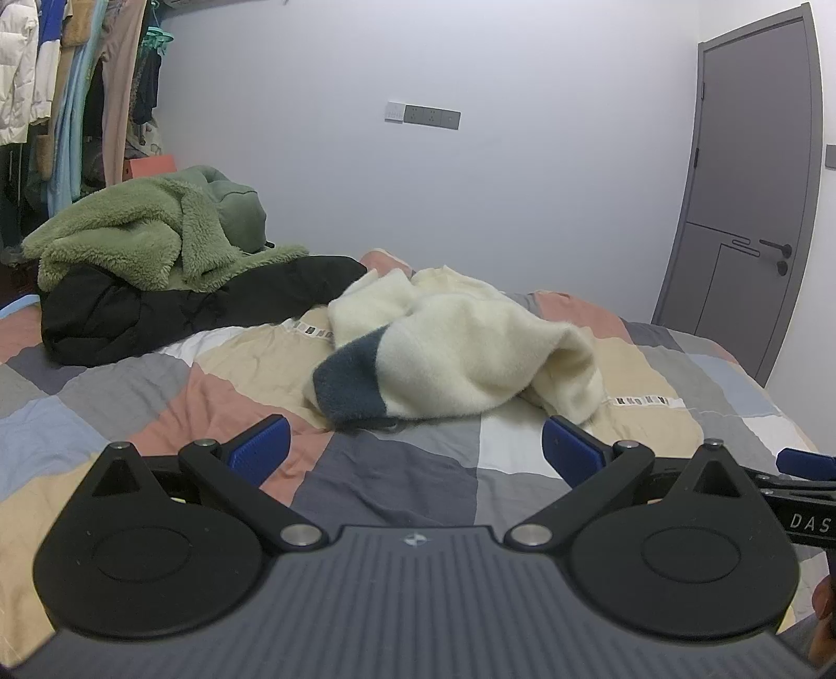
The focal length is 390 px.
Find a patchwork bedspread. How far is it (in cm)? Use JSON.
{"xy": [157, 376], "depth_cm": 43.3}
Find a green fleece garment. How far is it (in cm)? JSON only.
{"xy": [131, 234], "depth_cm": 52.3}
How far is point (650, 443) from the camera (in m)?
0.447
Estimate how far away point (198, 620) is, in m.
0.035
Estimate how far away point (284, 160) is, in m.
1.739
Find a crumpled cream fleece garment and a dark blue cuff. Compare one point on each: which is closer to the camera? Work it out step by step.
Crumpled cream fleece garment: pixel (471, 344), depth ≈ 46.3 cm
Dark blue cuff: pixel (350, 387), depth ≈ 41.6 cm
Depths: 41.6 < 46.3
Closer to the camera: dark blue cuff
